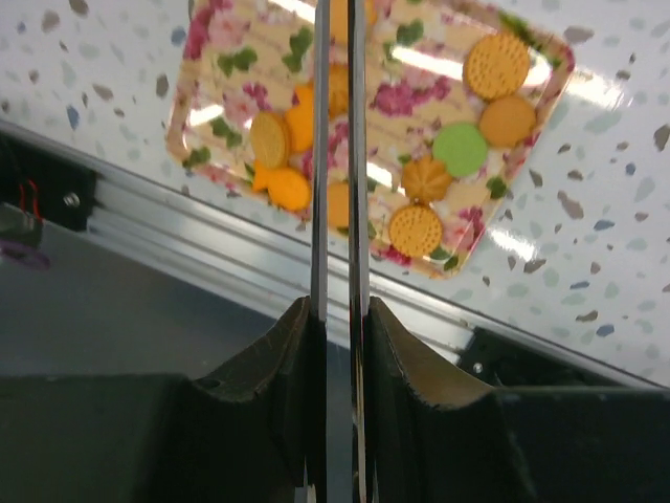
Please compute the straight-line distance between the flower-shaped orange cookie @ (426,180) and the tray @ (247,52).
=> 18.7 cm
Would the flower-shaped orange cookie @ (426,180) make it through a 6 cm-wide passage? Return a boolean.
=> true
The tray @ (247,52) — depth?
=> 34.8 cm
